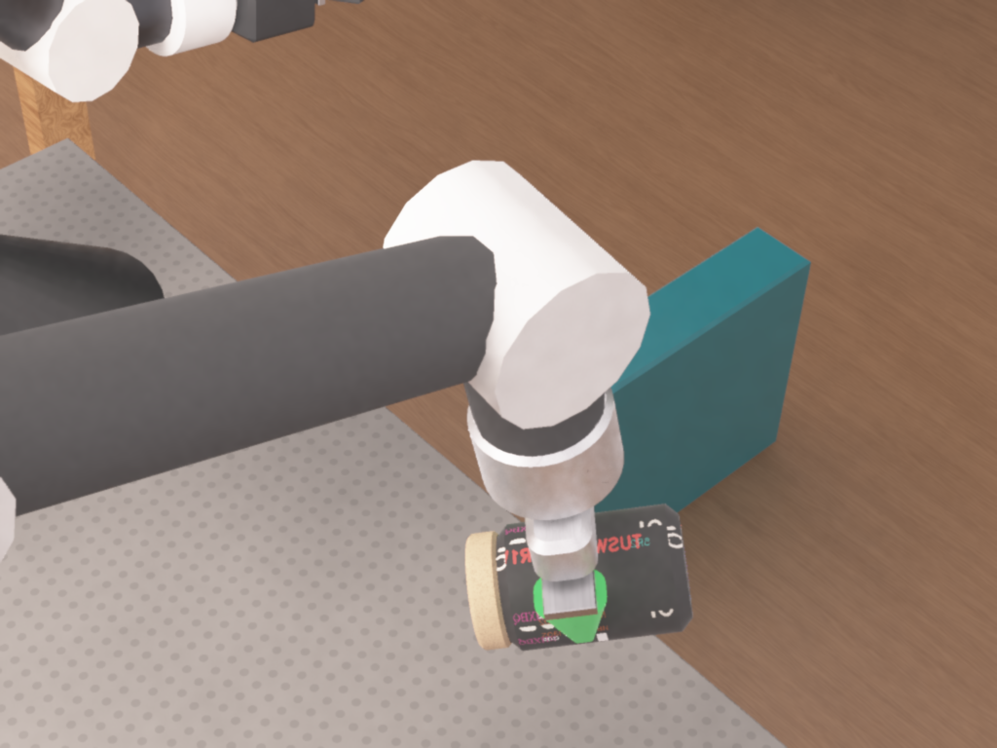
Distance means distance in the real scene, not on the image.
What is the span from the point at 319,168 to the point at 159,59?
354 mm

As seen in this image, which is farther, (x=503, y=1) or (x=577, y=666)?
(x=503, y=1)

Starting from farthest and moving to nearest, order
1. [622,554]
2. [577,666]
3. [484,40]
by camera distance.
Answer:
[484,40], [577,666], [622,554]

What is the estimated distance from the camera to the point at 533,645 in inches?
34.19

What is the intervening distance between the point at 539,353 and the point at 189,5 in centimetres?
53.2

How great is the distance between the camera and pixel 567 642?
868 mm

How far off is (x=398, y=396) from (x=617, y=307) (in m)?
0.097

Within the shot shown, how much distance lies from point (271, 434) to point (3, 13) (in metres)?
0.490

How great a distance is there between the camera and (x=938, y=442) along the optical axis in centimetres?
213.0

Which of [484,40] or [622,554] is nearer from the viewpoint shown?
[622,554]

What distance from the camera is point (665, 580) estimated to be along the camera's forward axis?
84.6 centimetres

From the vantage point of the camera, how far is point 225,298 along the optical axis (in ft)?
2.070

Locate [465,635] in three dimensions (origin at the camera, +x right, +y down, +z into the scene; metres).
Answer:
(-0.019, 0.153, 1.054)

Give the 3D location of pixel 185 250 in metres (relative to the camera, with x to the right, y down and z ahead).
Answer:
(-0.225, -0.088, 1.288)

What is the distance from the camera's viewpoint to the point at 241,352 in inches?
24.32

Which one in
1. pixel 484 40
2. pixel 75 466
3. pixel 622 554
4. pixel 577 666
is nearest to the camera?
pixel 75 466

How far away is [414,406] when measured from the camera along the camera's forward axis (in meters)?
2.150

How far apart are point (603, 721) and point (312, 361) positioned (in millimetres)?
446

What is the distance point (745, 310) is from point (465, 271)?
1.219m

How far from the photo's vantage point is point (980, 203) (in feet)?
8.035

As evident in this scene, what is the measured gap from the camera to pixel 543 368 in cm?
70.4

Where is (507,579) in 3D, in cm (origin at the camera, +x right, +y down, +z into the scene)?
(0.4, 9.8, 85.5)
